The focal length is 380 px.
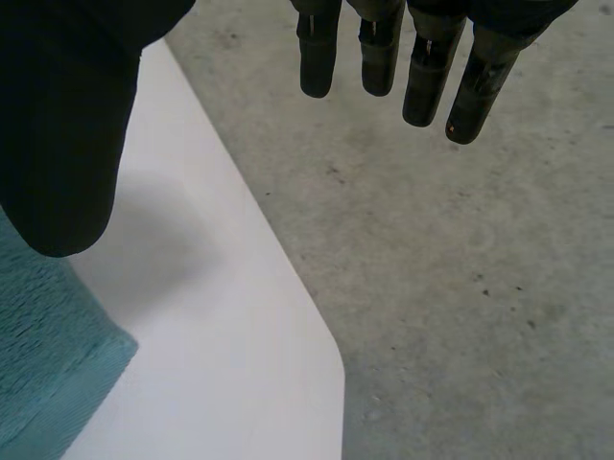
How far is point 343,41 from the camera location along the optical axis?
1.440 feet

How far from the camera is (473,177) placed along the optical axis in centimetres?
45.6

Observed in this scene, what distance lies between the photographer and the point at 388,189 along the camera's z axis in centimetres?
47.3

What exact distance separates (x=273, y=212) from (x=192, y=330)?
24.6 cm

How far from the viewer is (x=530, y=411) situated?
0.516 metres

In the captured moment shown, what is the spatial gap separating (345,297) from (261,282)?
151mm

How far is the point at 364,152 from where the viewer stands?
0.466 m

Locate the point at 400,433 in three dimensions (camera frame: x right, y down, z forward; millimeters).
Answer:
(142, 304, 551)

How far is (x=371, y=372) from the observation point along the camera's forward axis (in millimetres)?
533

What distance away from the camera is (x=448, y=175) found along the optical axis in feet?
1.509

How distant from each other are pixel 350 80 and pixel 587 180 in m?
0.303

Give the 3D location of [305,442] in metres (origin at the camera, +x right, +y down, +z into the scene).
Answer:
(0.002, 0.185, 0.322)

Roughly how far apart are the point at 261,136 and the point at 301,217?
115 millimetres

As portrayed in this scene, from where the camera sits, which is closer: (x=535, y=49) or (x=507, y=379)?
(x=535, y=49)

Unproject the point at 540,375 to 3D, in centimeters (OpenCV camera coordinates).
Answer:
(31.8, 19.9, 50.2)

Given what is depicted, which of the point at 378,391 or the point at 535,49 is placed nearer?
the point at 535,49

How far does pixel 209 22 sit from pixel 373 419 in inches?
22.84

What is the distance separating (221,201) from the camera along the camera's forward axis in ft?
1.339

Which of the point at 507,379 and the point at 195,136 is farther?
the point at 507,379

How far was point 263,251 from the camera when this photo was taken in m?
0.449

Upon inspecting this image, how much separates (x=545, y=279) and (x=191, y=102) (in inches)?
19.35
